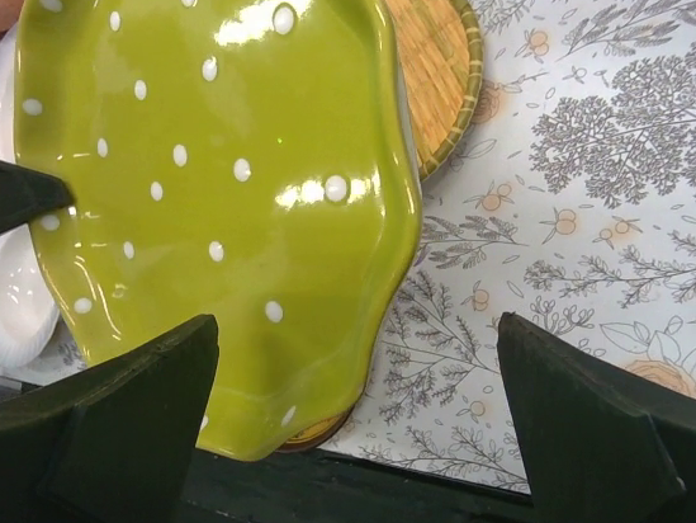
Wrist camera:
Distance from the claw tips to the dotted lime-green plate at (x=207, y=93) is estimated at 9.2 centimetres.
